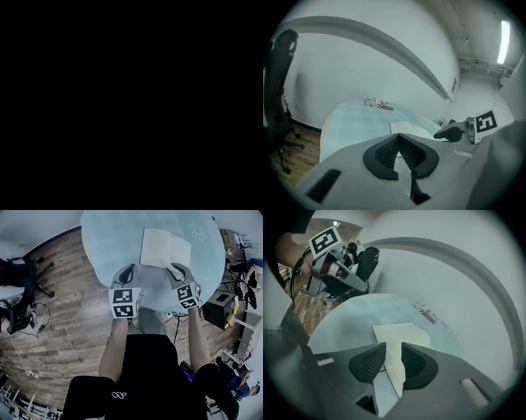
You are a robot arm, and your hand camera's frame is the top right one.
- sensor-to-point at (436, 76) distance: 103.3 cm
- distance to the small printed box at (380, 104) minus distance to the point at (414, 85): -51.3 cm
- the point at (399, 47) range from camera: 64.1 cm
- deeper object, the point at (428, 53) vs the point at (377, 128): the point at (428, 53)
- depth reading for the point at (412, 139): 8.3 cm
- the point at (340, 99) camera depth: 60.6 cm
